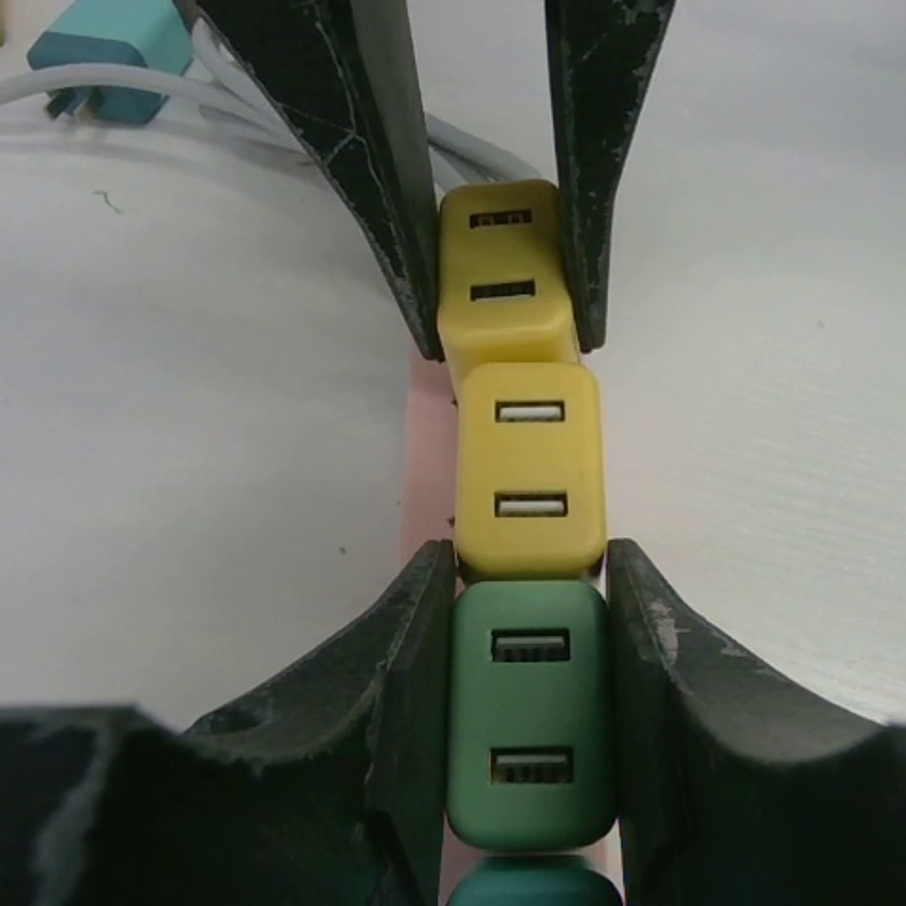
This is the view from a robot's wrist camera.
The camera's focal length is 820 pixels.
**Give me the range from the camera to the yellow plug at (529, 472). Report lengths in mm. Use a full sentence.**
The distance between the lens and the yellow plug at (529, 472) is 142 mm.

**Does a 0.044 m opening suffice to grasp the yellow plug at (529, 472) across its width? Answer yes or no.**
yes

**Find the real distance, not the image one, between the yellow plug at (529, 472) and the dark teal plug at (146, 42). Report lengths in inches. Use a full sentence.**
Measured point to point, the yellow plug at (529, 472) and the dark teal plug at (146, 42) are 10.5 in apart.

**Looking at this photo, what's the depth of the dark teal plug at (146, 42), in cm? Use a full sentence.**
From where the picture was taken, the dark teal plug at (146, 42) is about 30.1 cm away.

